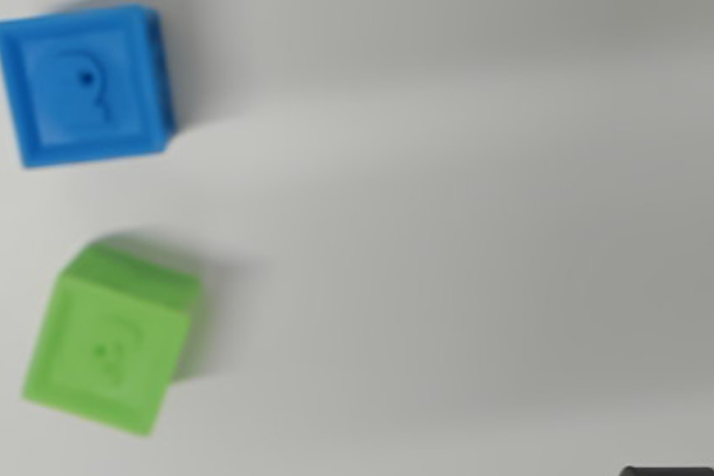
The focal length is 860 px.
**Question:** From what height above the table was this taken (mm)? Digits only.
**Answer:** 375

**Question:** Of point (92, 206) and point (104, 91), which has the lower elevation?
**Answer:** point (92, 206)

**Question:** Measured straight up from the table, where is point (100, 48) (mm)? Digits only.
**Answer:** 50

